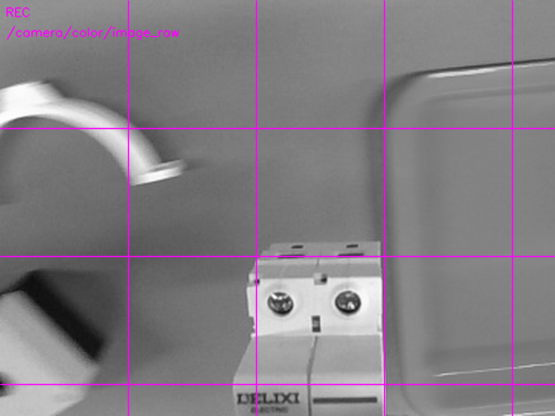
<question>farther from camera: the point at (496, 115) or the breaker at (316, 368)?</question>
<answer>point at (496, 115)</answer>
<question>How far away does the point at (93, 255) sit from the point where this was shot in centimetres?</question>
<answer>43.1</answer>
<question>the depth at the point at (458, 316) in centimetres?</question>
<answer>42.7</answer>
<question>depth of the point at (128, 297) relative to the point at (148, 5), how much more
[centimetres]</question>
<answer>7.9</answer>
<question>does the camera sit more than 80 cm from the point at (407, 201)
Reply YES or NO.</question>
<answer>NO.</answer>
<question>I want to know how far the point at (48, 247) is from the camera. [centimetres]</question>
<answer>43.1</answer>
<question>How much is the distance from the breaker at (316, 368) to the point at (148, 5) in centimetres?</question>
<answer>28.6</answer>
